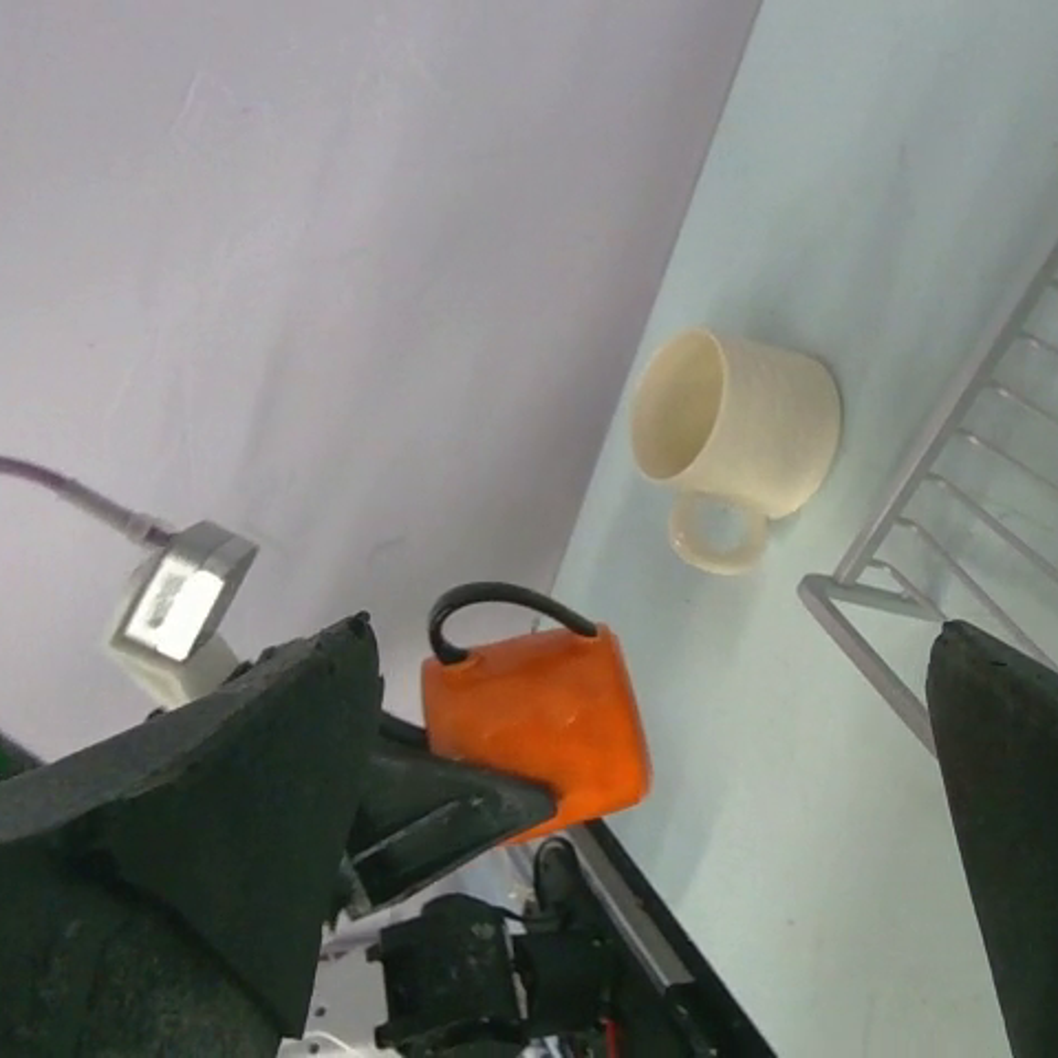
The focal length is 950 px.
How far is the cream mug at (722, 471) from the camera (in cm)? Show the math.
Real span ≈ 12.8 cm
Opposite edges: (698, 566), (755, 342)
Span in pixels = √((755 - 698)² + (566 - 342)²) = 231 px
Depth = focal length × real span / span in pixels = 950 × 12.8 / 231 = 52.6 cm
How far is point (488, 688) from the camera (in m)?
0.390
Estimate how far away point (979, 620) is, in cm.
44.8
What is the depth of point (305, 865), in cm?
11.7
